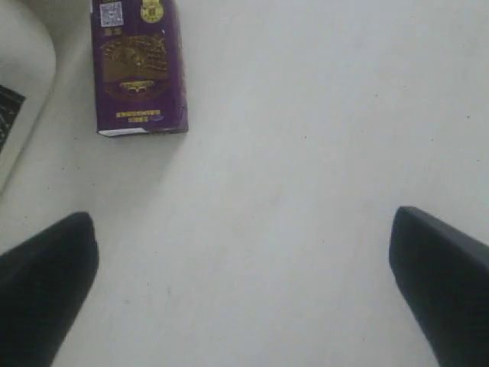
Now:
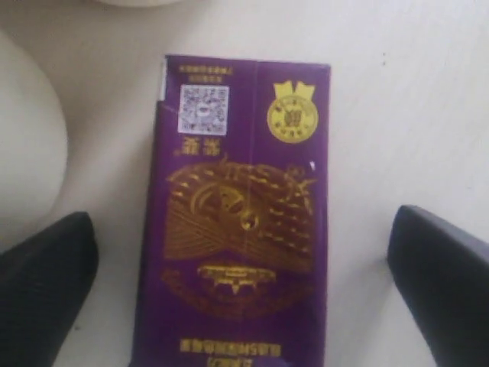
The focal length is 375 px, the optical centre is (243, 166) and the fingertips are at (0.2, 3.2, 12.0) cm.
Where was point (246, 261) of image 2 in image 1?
[140, 78]
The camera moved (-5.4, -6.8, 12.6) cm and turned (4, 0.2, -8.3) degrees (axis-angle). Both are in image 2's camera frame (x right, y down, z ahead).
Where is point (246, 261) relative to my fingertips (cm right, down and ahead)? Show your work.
In image 1: (140, 78)
Lens distortion: small
With the camera's turn undone = (140, 78) rotated by (-4, -0.2, 8.3) degrees = (152, 91)
Shift in y = 91 - 261 = -170 px
Pixels from centre = 91 - 166 = -75 px
Depth = (focal length * move down - pixels from centre * move ahead) / shift = (375 * (-6.8) - (-75) * 12.6) / (-170) = (-2550 - (-945)) / (-170) = -1605 / (-170) = 9.4 cm
Right of the camera = (x - centre x) * depth / focal length = (246 - 243) * 9.4 / 375 = 0.1 cm
Down from the camera = (y - centre y) * depth / focal length = (261 - 166) * 9.4 / 375 = 2.4 cm
From the fingertips = (right, down, depth) - fingertips = (0.1, 2.4, 9.4) - (0.2, 3.2, 12.0) = (-0.1, -0.8, -2.6) cm
Between the fingers? maybe
